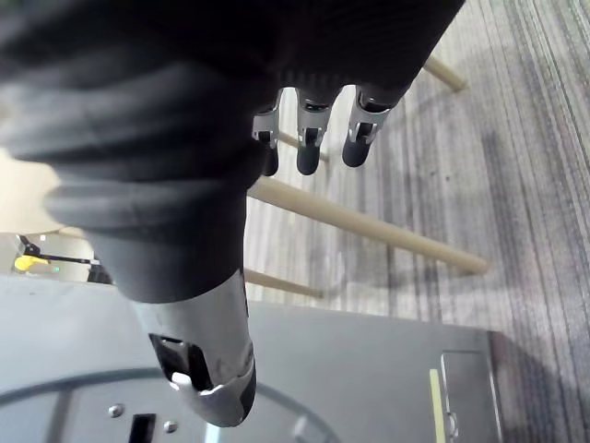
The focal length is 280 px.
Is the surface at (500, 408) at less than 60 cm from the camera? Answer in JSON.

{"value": true}

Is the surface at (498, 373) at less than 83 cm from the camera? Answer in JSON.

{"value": true}

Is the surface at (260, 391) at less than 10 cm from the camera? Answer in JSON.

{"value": false}

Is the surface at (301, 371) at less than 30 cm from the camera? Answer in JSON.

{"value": true}

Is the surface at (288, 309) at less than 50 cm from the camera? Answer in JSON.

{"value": true}

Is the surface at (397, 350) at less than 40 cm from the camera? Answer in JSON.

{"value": true}

